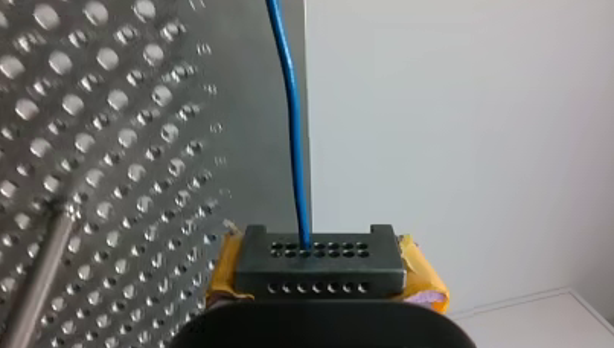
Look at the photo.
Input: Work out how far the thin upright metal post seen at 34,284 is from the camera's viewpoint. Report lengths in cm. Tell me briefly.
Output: It's about 19.1cm away.
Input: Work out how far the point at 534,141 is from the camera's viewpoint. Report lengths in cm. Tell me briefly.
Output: It's about 116.4cm away.
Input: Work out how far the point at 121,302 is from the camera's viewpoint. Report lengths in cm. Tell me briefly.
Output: It's about 27.9cm away.
